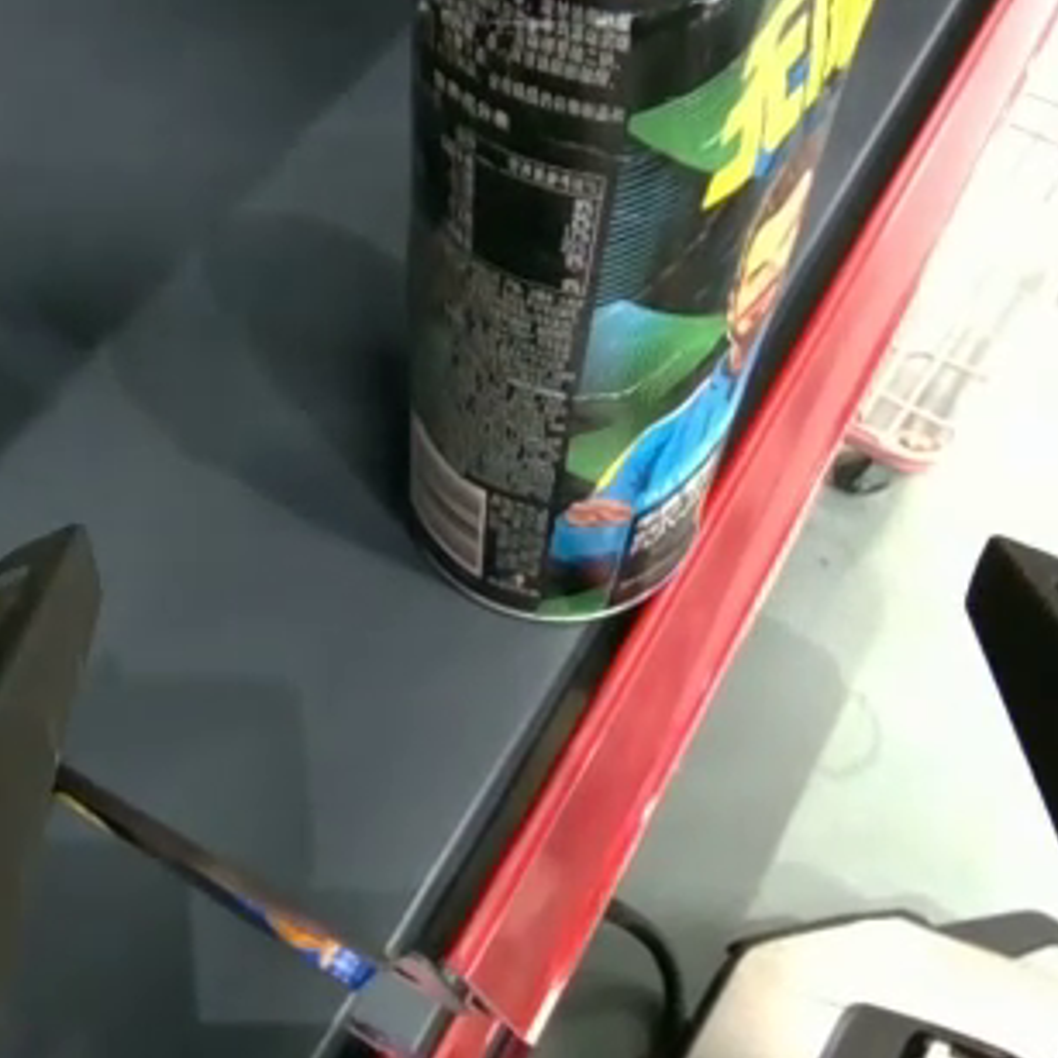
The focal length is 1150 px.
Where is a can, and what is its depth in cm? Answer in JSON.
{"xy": [622, 101], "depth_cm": 14.1}
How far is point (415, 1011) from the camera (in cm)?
21.7
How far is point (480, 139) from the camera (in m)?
0.155
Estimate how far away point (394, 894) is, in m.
0.223
